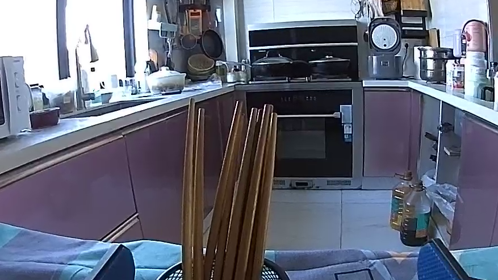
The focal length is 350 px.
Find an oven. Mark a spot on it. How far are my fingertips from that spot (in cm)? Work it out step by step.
Where the fingertips would meet: pixel (276, 246), depth ≈ 12.9 cm
Oven: pixel (320, 116), depth ≈ 240.4 cm
Forward = object depth - fingertip depth = 240.4 - 12.9 = 227.5 cm
Right of the fingertips ≈ 32.4 cm
Down from the fingertips ≈ -26.7 cm
Total distance = sqrt(forward^2 + right^2 + down^2) = sqrt(227.5^2 + 32.4^2 + (-26.7)^2) = 231.3 cm
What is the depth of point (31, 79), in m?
1.408
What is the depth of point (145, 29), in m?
2.256
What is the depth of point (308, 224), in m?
2.036
